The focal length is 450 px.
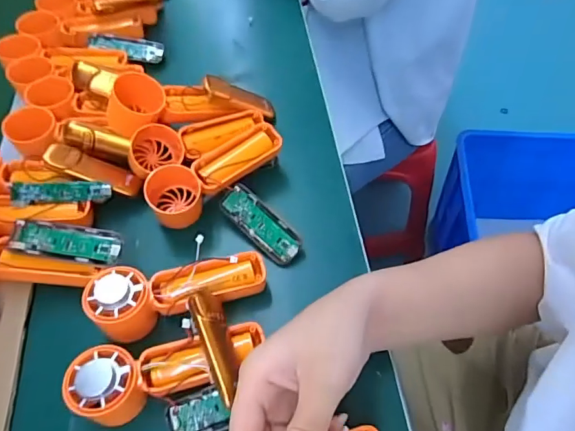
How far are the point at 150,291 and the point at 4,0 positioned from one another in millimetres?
628

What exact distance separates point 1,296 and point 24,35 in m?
0.296

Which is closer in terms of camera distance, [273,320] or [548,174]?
[273,320]

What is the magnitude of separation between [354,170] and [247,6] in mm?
296

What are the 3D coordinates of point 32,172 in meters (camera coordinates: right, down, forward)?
(-0.224, -0.038, 0.409)

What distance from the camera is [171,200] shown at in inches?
16.20

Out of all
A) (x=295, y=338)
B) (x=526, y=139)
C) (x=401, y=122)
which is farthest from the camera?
(x=526, y=139)

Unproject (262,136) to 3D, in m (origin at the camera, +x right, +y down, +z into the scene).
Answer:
(-0.021, -0.073, 0.411)

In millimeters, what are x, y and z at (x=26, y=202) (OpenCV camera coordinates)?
(-219, -11, 390)

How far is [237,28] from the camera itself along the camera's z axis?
574mm

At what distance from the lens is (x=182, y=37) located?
562mm

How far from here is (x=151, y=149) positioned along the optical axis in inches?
16.91

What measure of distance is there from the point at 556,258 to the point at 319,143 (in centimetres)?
24.3

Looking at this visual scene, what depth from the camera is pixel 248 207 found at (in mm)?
392

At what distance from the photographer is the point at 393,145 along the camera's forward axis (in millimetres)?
749

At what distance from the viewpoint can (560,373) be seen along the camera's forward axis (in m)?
0.257

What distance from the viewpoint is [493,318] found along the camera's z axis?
32.8 centimetres

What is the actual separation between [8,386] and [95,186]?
6.54 inches

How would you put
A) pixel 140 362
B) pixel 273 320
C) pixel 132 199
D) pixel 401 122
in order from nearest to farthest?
1. pixel 140 362
2. pixel 273 320
3. pixel 132 199
4. pixel 401 122

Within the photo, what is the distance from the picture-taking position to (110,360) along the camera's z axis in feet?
0.975

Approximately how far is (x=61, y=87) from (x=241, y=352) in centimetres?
33.1

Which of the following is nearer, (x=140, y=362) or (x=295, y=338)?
(x=295, y=338)

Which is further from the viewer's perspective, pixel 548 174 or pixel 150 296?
pixel 548 174
